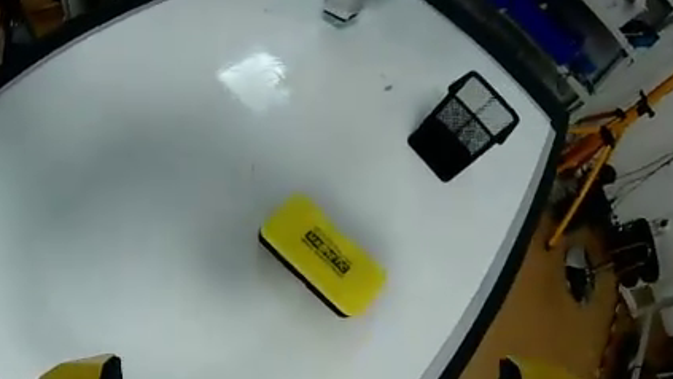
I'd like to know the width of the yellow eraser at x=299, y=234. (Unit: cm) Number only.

5.1

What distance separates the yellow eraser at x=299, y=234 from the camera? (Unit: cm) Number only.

27.6

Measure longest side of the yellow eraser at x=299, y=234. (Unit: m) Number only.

0.112

